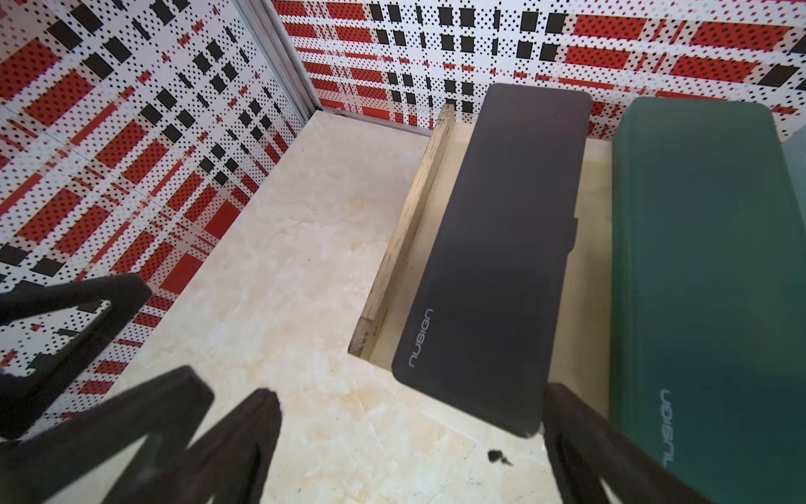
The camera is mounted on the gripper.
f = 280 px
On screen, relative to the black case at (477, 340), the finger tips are lower.
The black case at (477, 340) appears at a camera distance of 136 millimetres.
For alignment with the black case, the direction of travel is right.
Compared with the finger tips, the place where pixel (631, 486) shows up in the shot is lower.
